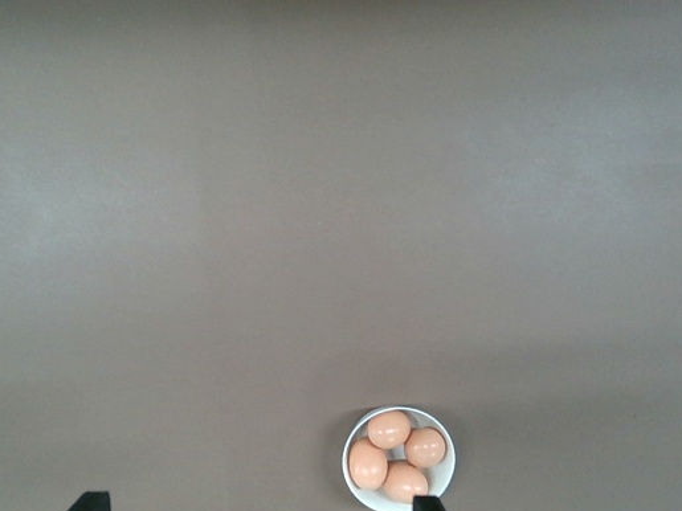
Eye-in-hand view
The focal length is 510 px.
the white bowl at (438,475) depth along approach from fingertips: 365 mm
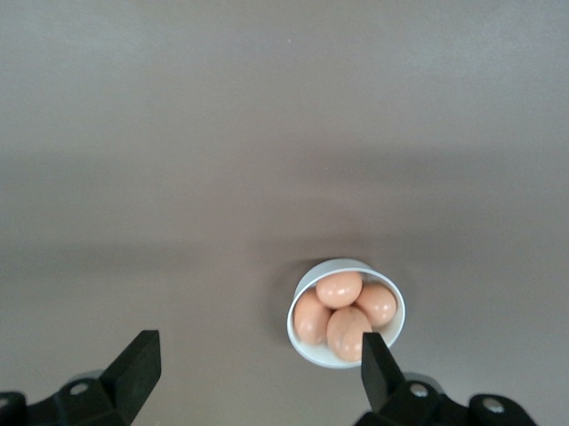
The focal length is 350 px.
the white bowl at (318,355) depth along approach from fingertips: 181 mm
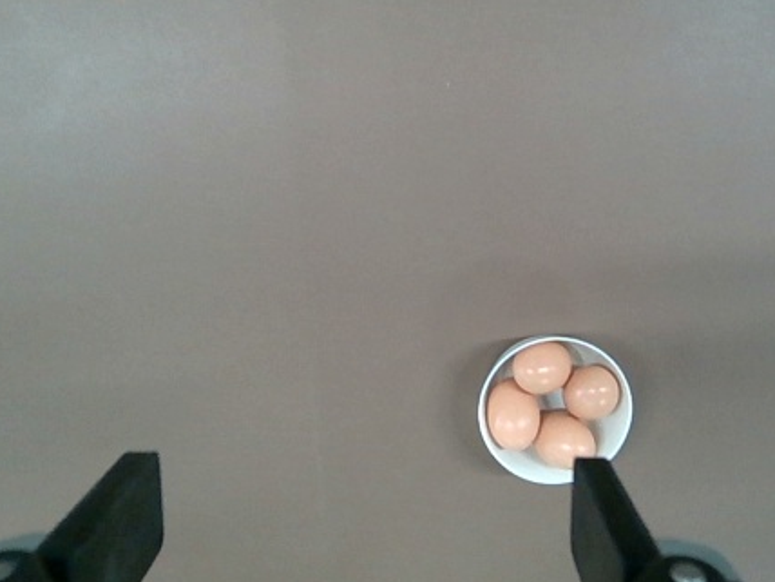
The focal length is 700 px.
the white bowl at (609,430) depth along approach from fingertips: 365 mm
